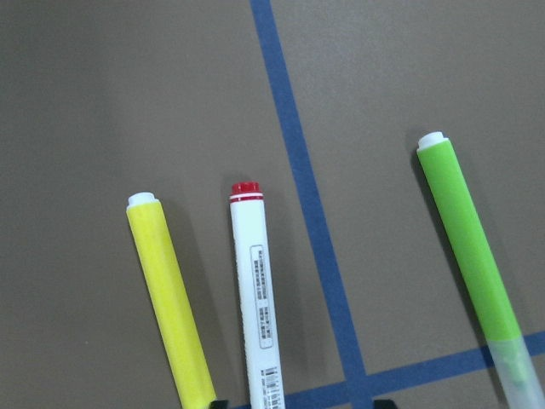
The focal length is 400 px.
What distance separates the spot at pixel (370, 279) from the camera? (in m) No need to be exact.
The spot at pixel (370, 279) sits about 0.19 m away.
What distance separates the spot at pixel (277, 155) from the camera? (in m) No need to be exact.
The spot at pixel (277, 155) sits about 0.19 m away.
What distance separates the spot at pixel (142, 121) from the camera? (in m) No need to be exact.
The spot at pixel (142, 121) sits about 0.19 m away.
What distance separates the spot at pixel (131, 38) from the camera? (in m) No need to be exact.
The spot at pixel (131, 38) sits about 0.20 m away.
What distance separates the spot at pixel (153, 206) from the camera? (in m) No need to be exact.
The spot at pixel (153, 206) sits about 0.18 m away.
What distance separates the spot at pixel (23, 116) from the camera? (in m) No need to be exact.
The spot at pixel (23, 116) sits about 0.19 m away.
